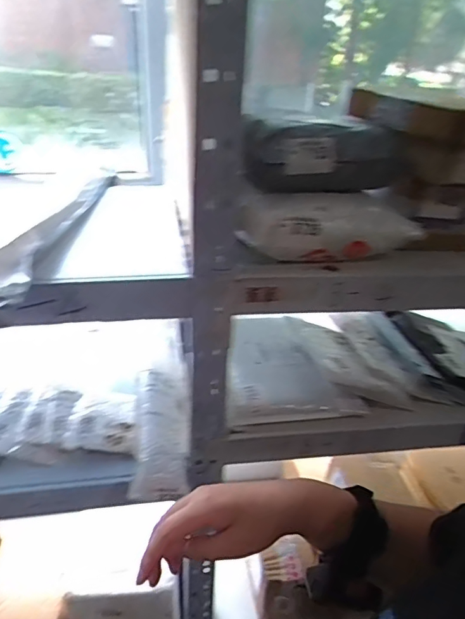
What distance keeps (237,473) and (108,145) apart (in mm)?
674

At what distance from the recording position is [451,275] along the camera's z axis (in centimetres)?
58.4

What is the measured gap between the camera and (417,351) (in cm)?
75.2

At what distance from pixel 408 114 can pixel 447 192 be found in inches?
4.22

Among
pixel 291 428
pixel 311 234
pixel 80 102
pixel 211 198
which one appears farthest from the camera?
pixel 80 102

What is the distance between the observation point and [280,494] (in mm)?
425

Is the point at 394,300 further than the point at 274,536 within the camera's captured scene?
Yes

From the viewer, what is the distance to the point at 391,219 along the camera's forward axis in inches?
22.48

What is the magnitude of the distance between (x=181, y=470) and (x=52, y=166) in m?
0.656

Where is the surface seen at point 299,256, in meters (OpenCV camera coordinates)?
(0.079, -0.063, 0.568)

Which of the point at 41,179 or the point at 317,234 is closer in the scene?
the point at 317,234

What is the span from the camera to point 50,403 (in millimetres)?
737

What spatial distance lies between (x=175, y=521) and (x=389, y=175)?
0.451 meters

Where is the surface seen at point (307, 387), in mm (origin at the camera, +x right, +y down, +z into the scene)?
(111, 115, 710)

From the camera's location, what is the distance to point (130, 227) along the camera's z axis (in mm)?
988

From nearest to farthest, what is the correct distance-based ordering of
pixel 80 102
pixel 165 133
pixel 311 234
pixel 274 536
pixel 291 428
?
pixel 274 536
pixel 311 234
pixel 291 428
pixel 165 133
pixel 80 102

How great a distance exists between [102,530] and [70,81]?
0.864 metres

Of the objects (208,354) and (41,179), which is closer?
(208,354)

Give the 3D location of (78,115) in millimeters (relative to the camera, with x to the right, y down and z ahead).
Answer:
(-297, -375, 930)

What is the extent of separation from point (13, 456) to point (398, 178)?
24.64 inches

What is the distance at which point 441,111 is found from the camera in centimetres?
52.8

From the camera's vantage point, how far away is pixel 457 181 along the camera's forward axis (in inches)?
23.03

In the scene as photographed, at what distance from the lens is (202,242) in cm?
52.4
